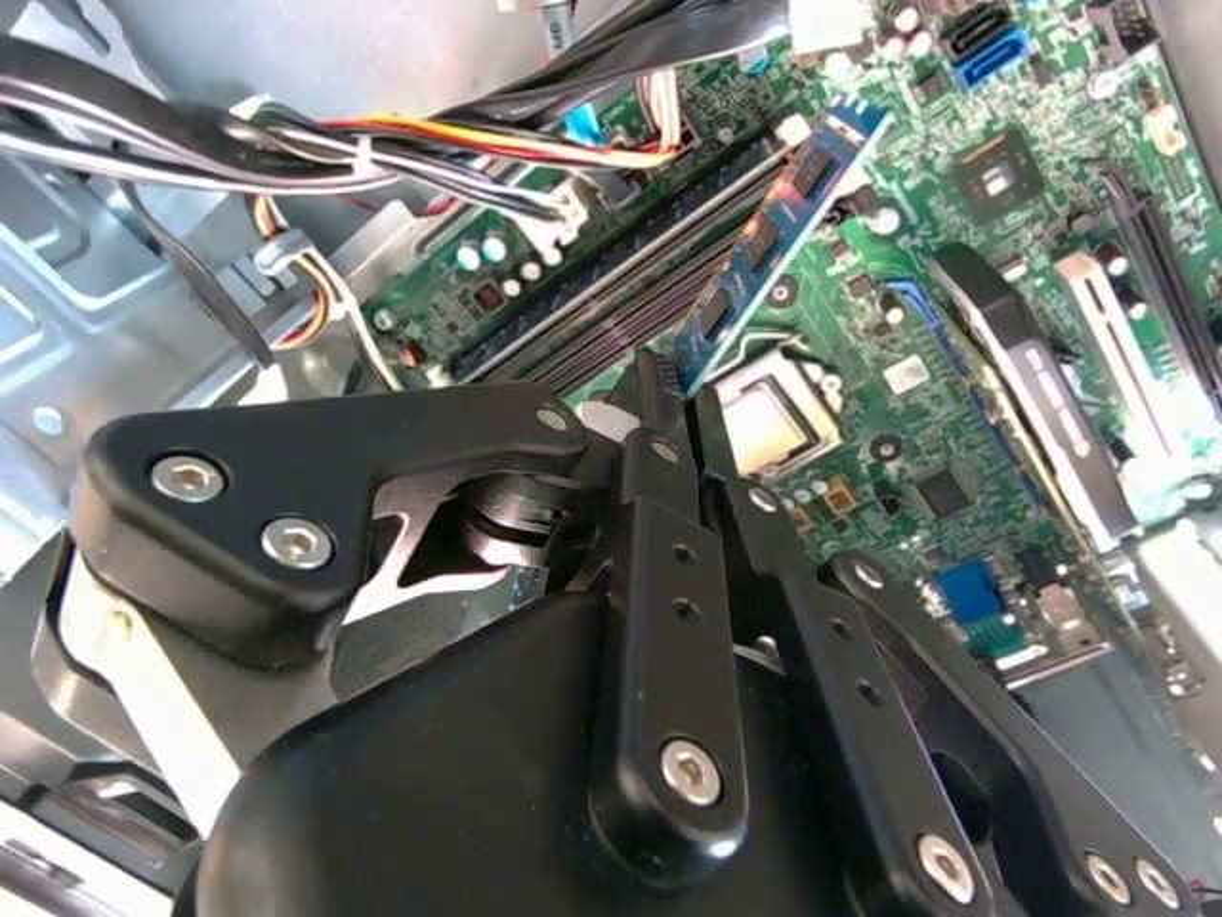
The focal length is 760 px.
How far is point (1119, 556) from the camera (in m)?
0.217
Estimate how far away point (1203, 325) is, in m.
0.235
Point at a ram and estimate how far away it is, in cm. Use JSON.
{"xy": [787, 201], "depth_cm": 15.8}
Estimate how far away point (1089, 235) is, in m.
0.234
